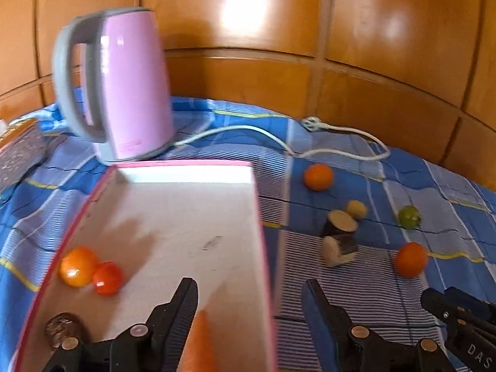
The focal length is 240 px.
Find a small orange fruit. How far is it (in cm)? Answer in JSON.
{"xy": [317, 176], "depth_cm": 31.4}
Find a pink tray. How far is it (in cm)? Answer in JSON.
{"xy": [167, 221], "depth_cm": 25.4}
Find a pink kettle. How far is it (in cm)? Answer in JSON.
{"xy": [126, 117], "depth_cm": 29.0}
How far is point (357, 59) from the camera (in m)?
0.38
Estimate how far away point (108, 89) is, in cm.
25.2
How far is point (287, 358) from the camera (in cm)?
15.9
